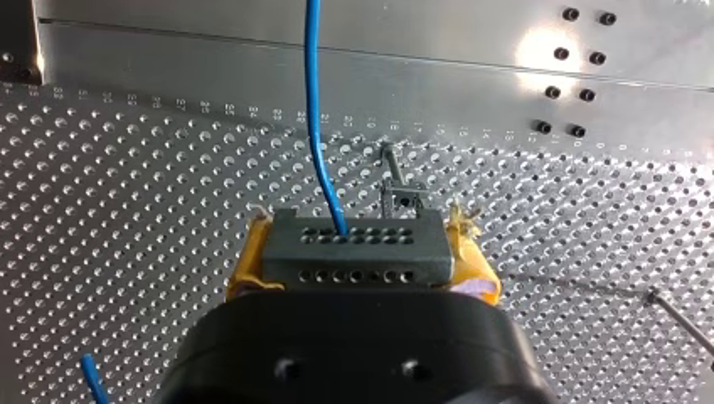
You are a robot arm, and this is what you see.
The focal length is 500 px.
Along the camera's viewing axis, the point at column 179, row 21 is 0.396 metres out.
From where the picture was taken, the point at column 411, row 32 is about 0.404 metres away.
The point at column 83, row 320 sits 0.495 metres from the camera.
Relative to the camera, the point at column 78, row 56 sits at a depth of 0.404 metres.
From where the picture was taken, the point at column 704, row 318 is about 0.511 metres away.
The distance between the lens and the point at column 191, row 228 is 0.461 metres.
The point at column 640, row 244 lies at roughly 0.479 metres from the camera.
